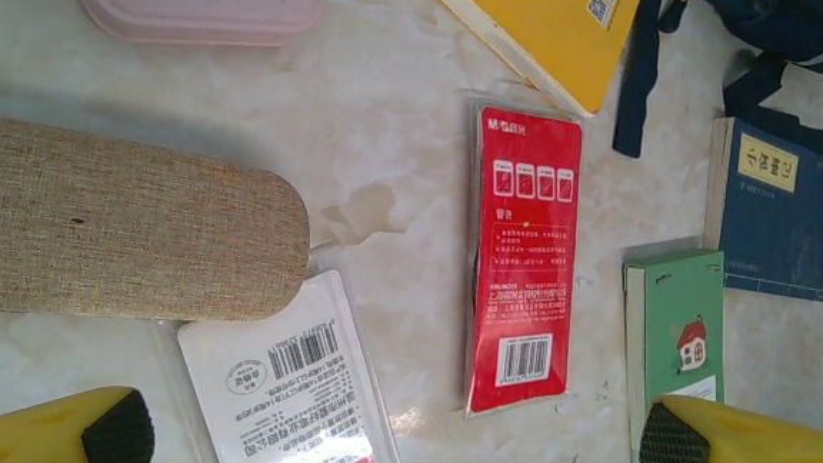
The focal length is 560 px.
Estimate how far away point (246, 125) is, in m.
0.243
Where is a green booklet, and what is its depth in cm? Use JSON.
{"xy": [679, 325], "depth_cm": 37.4}
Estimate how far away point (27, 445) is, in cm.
7.1
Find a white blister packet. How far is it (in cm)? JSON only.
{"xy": [293, 426], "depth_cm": 24.5}
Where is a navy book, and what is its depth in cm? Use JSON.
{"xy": [779, 212], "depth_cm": 45.4}
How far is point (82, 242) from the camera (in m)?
0.178
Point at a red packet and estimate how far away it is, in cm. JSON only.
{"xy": [522, 260], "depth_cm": 30.8}
